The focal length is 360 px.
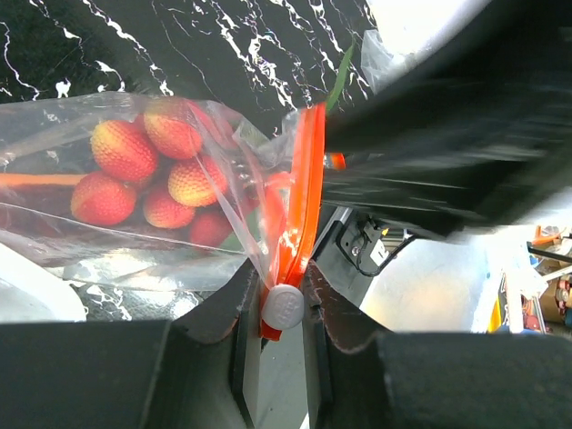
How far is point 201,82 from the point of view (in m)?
0.38

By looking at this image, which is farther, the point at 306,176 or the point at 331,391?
the point at 306,176

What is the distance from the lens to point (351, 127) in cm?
16.8

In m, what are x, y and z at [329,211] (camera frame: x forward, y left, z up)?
(0.513, -0.063, 0.004)

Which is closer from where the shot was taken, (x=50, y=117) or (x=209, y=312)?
(x=209, y=312)

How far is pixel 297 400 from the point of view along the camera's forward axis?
1.479 feet

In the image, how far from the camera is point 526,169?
125mm

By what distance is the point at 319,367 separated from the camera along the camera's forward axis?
70 millimetres

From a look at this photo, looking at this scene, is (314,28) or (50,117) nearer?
(50,117)

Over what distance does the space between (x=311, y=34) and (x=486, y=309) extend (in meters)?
0.76

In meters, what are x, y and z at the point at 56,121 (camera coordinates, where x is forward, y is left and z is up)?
(0.288, 0.187, 0.076)

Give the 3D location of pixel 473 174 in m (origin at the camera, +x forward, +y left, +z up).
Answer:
(0.137, -0.073, 0.015)

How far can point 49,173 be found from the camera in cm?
27.5

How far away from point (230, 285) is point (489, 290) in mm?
949

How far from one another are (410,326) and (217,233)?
1.697 ft

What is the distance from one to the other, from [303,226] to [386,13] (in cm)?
59.7

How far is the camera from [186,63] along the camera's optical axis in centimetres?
36.4

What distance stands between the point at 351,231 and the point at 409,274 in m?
0.19

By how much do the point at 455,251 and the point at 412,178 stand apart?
2.257ft

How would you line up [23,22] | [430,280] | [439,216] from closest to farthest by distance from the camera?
[439,216]
[23,22]
[430,280]

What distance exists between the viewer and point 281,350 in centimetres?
43.6

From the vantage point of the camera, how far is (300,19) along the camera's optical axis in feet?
1.54

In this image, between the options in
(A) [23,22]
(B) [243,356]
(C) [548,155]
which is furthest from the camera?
(A) [23,22]
